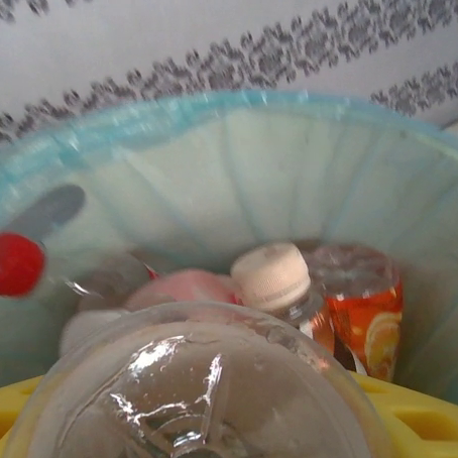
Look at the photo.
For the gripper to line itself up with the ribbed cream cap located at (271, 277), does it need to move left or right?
Right

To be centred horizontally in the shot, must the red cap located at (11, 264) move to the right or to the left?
Right

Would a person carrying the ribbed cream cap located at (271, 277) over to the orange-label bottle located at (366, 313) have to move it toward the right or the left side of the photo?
Right

